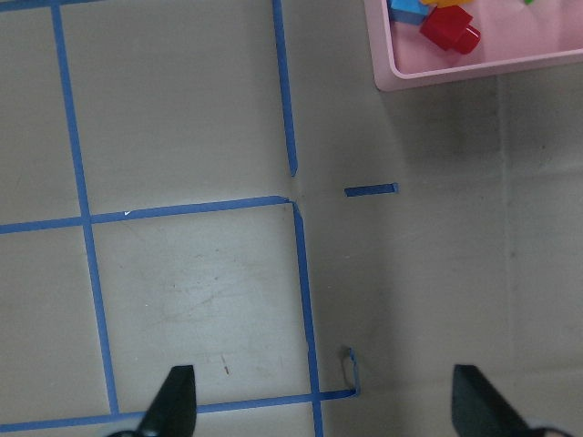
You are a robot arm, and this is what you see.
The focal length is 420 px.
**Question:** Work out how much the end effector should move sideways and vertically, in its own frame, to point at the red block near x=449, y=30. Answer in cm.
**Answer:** right 14.7 centimeters, then up 22.2 centimeters

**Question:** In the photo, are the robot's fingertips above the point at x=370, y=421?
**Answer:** yes

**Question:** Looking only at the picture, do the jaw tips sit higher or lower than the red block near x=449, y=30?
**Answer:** lower

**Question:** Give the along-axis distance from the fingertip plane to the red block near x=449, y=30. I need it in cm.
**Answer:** roughly 30.8 centimeters

